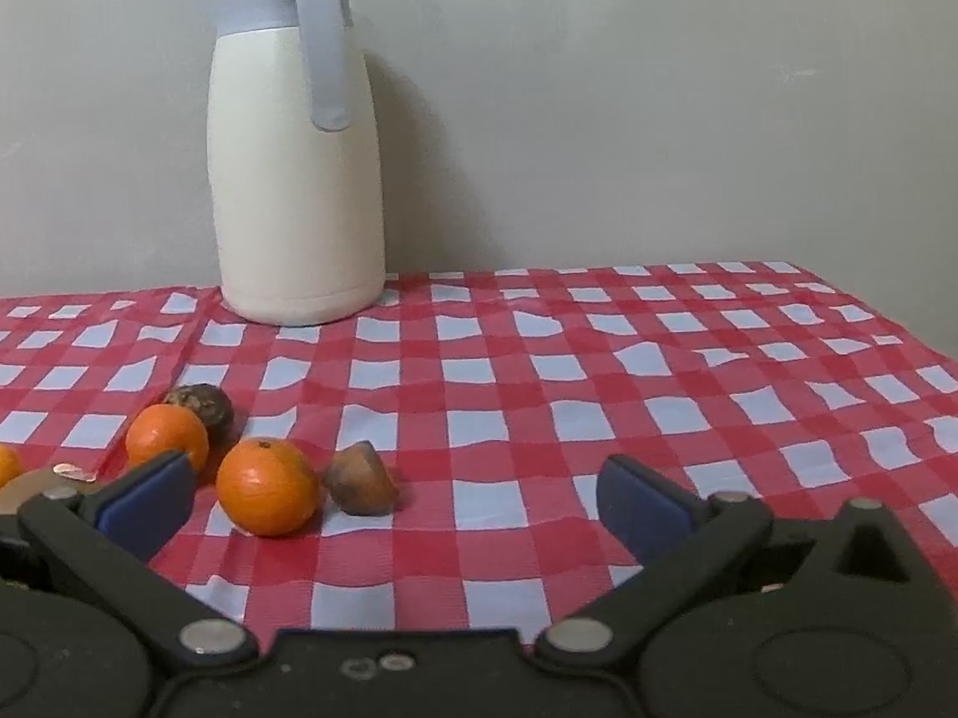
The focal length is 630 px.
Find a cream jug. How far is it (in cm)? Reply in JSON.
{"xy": [294, 180], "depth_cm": 40.6}
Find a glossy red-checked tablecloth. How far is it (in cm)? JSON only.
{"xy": [666, 381], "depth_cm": 34.7}
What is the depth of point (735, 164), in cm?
53.3
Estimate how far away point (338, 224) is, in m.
0.43
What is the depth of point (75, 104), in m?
0.51
